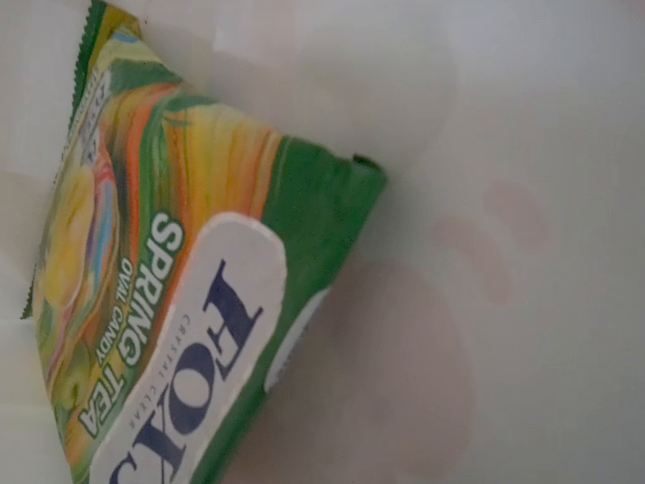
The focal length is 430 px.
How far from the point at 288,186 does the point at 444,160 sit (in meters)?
0.033

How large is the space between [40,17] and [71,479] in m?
0.155

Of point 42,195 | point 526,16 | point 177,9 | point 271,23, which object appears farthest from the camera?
point 42,195

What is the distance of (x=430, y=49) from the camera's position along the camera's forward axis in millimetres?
93

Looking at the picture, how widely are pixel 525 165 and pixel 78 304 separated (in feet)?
0.422

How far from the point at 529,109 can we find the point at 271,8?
2.73 inches

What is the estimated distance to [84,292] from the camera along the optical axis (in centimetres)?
12.7

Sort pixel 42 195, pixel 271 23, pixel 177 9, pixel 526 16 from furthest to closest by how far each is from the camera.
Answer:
pixel 42 195 > pixel 177 9 > pixel 271 23 > pixel 526 16

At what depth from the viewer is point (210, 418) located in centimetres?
8.3

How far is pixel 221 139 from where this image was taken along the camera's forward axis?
0.092 m

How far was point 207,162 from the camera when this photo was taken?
9.3 cm

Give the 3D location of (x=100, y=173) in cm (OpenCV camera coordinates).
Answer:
(-6.7, -1.9, 12.2)

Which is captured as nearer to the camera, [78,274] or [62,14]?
[78,274]

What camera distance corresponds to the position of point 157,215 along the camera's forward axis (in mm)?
97

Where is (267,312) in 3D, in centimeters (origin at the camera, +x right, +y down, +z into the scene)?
(-1.1, 1.3, 7.9)

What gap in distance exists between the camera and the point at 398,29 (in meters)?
0.097

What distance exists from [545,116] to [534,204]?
0.045ft

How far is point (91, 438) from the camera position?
4.46 inches

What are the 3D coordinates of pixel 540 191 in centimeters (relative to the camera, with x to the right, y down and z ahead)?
(3.7, -0.7, 8.3)

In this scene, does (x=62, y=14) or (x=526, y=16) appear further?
(x=62, y=14)

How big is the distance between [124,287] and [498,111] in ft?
0.299

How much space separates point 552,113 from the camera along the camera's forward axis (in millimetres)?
83

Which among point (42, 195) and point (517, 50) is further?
point (42, 195)
